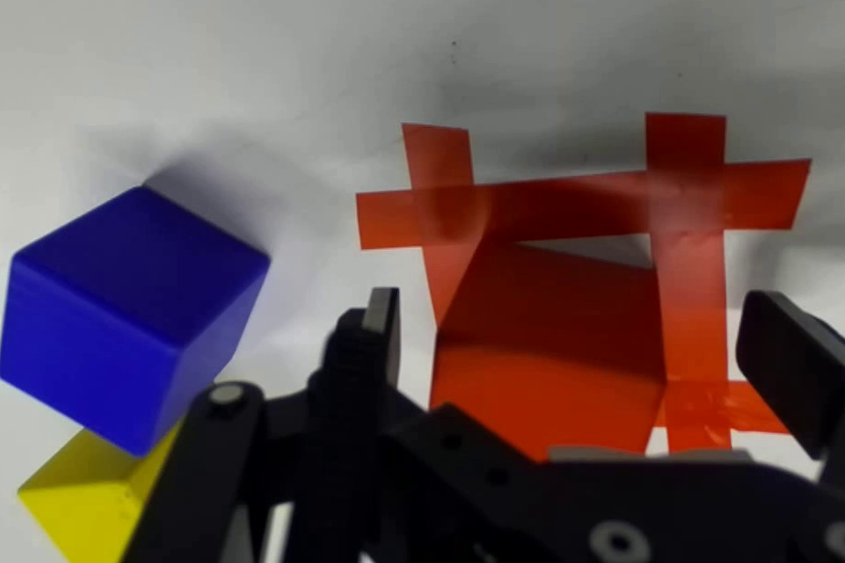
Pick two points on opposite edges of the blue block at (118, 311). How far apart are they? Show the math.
Physical span: about 6.8 cm
Endpoints: (62, 412), (179, 206)
Apparent span = sqrt((179 - 62)^2 + (412 - 206)^2) = 237 px
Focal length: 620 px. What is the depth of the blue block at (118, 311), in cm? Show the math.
Distance from the camera = focal length * physical span / apparent span = 620 * 6.8 / 237 = 17.8 cm
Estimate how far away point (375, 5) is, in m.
0.159
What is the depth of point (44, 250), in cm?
16.4
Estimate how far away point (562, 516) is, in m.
0.075
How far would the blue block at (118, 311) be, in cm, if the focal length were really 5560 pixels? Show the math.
Distance from the camera = focal length * physical span / apparent span = 5560 * 6.8 / 237 = 159.5 cm
